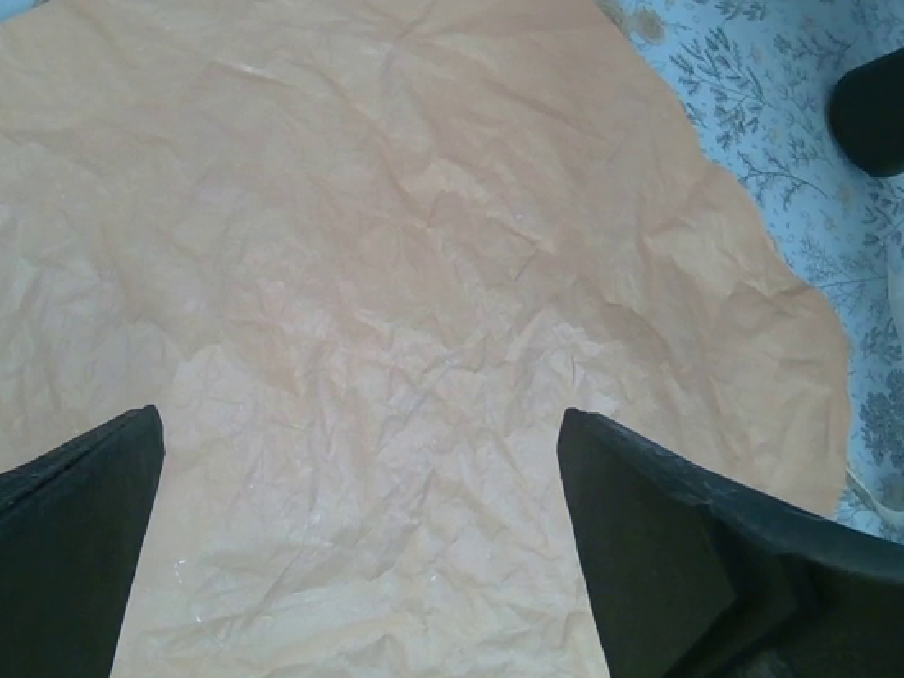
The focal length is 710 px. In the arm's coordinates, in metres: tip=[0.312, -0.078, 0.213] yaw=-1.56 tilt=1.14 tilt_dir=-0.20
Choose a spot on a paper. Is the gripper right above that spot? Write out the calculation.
Paper: pixel (302, 196)
Where the gripper would land: (185, 462)
Error right in the image ~ 0.050 m
Error up in the image ~ 0.137 m
Image right, in the arm's axes = (cos(yaw), sin(yaw)) = (cos(-1.56), sin(-1.56)) = (0.011, -1.000)
Image up, in the arm's axes = (-sin(yaw), cos(yaw)) = (1.000, 0.011)
Move = error right * image right + error up * image up = 0.050 * (0.011, -1.000) + 0.137 * (1.000, 0.011) = (0.138, -0.048) m
Target = tip + move = (0.312, -0.078) + (0.138, -0.048) = (0.450, -0.126) m
Length of the move = sqrt(0.138**2 + (-0.048)**2) = 0.146 m
Lined up (within 0.02 m)? 0.146 >= 0.02, so no
